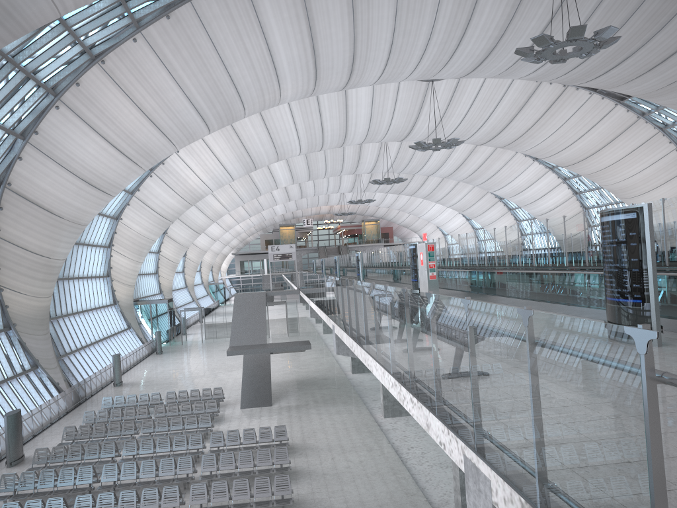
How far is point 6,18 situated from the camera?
13.8 metres

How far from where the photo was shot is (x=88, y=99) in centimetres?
2495

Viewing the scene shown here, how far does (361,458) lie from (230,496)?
4.99 metres

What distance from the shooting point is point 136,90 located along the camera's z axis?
25.7m

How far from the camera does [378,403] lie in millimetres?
26360

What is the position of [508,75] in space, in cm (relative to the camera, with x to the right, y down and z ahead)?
(1034, -1086, 3573)

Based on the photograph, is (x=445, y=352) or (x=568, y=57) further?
(x=568, y=57)

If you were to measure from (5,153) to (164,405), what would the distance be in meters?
12.8

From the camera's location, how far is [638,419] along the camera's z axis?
2149 millimetres

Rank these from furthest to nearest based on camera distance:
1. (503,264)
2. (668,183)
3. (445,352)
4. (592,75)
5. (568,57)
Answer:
(668,183) → (592,75) → (568,57) → (503,264) → (445,352)

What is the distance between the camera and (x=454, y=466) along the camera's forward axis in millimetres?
14297

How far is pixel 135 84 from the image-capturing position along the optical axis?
2546cm

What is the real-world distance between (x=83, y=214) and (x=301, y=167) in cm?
3657

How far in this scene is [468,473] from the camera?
4.26 m

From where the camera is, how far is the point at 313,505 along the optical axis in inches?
610

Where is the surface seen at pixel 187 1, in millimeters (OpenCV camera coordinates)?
(-5985, -9992, 23227)

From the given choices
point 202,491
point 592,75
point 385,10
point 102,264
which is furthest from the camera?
point 102,264

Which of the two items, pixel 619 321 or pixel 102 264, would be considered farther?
pixel 102 264

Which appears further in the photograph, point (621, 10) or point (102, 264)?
point (102, 264)

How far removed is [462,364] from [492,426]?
0.60 m

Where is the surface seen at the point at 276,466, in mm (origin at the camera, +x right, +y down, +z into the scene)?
(-1967, 6762, 18653)

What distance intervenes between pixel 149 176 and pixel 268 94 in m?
16.2

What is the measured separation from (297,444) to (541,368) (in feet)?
62.5
